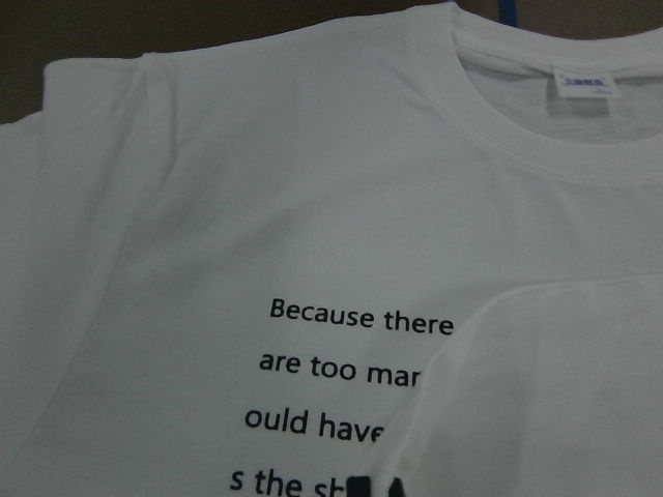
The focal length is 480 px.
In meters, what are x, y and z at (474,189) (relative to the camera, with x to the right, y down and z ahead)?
(0.069, -0.027, 0.231)

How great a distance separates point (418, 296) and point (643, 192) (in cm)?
12.1

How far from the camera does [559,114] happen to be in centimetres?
25.0

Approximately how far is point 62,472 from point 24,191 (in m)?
0.143

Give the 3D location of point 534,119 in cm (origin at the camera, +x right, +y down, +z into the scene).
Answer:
(10.5, -6.6, 24.9)

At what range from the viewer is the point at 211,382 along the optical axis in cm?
19.7

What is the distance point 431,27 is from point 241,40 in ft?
0.372

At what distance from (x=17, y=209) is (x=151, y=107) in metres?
0.087

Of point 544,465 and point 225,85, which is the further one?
point 225,85

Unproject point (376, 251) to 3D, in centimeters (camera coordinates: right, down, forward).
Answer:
(2.0, 0.2, 22.0)

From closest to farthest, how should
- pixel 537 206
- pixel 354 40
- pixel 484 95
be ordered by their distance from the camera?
pixel 537 206
pixel 484 95
pixel 354 40

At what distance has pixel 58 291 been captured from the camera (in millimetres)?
219

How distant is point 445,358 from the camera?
0.195 metres

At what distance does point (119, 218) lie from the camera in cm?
23.4

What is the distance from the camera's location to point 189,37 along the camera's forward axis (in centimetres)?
29.5

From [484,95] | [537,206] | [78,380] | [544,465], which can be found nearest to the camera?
[544,465]

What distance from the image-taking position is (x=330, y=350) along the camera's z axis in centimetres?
20.0

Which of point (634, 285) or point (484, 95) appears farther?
point (484, 95)

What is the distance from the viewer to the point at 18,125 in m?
0.268

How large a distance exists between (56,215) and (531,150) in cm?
23.9

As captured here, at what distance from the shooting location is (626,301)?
0.202 metres

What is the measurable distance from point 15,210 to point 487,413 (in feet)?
0.795

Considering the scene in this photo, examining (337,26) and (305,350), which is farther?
(337,26)
